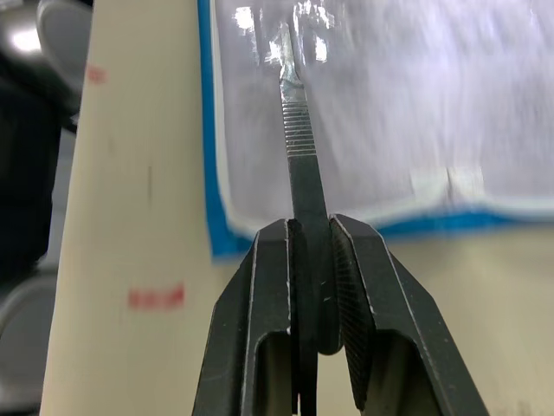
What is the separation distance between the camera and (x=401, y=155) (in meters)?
0.136

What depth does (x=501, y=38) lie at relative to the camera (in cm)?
15.0

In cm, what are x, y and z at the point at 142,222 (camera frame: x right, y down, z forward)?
(-5.6, 0.7, 14.0)

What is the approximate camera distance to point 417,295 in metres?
0.063

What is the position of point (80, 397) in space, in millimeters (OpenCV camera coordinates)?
(-73, 72, 124)

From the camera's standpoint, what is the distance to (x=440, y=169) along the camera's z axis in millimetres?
135

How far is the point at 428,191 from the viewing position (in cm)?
13.3

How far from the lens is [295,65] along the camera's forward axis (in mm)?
143

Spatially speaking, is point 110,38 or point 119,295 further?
point 110,38

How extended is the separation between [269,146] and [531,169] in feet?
0.350

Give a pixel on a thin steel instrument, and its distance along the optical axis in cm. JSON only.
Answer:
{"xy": [299, 164], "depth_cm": 11.8}

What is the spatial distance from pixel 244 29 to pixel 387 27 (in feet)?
0.211

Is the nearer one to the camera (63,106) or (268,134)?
(268,134)

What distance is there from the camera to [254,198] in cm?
13.2

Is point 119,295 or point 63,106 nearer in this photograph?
point 119,295

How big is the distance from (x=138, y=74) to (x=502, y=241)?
172 millimetres

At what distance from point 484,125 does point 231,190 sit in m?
0.108

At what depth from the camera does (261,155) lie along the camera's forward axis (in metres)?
0.136
